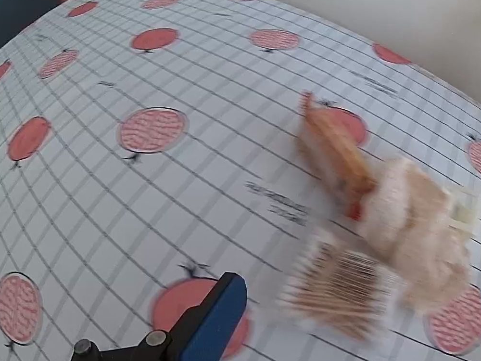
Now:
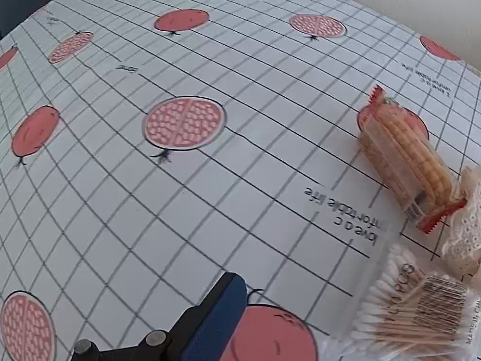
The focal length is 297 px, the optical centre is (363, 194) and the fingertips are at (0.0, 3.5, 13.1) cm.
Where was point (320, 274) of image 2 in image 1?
[255, 252]
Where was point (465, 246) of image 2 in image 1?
[380, 227]
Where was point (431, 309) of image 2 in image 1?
[345, 283]
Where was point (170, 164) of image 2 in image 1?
[139, 165]
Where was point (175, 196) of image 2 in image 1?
[143, 191]
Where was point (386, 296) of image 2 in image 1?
[306, 270]
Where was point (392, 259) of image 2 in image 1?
[314, 239]
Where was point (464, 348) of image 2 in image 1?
[378, 320]
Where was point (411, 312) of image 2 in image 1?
[328, 285]
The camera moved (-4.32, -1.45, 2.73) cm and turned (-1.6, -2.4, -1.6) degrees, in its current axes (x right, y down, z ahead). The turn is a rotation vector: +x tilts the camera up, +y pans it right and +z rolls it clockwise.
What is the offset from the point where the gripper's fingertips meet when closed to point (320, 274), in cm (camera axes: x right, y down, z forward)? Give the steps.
In image 1: (255, 252)
Lens distortion: too large to triangulate
Depth ≈ 17.8 cm
Right of the camera ≈ -2.6 cm
Down from the camera ≈ 5.0 cm
Offset = (right, down, depth) − fingertips = (-2.6, 5.0, 17.8) − (0.0, 3.5, 13.1) = (-2.6, 1.5, 4.7) cm
Is that point where the fingertips would close? no
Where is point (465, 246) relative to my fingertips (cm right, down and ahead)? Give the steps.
In image 1: (380, 227)
Lens distortion: too large to triangulate
Depth ≈ 17.2 cm
Right of the camera ≈ 6.3 cm
Down from the camera ≈ 3.2 cm
Offset = (right, down, depth) − fingertips = (6.3, 3.2, 17.2) − (0.0, 3.5, 13.1) = (6.3, -0.3, 4.1) cm
Is that point where the fingertips would close? no
